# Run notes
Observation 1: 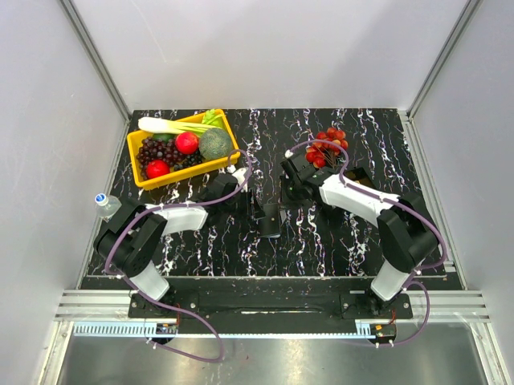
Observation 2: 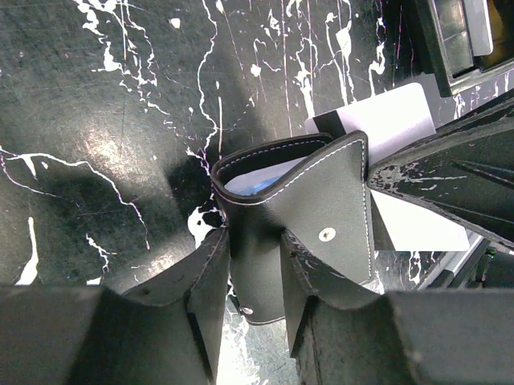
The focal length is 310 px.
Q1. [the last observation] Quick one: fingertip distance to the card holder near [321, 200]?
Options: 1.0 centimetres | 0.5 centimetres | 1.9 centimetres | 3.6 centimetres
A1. 3.6 centimetres

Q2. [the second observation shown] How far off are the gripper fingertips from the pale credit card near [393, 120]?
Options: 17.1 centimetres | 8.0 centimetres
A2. 8.0 centimetres

